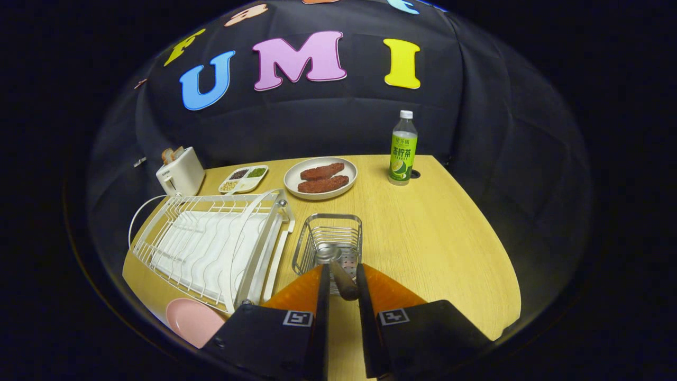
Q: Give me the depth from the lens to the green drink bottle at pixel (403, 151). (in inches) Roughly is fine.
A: Approximately 14 inches.
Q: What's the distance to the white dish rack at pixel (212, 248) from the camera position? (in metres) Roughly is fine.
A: Approximately 0.25 metres.
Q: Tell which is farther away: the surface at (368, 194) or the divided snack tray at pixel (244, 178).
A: The divided snack tray at pixel (244, 178).
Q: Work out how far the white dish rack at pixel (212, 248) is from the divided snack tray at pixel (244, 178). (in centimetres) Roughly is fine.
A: Approximately 28 centimetres.
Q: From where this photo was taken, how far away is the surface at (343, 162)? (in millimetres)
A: Approximately 487 millimetres.
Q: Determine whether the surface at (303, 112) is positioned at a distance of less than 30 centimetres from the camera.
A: No.
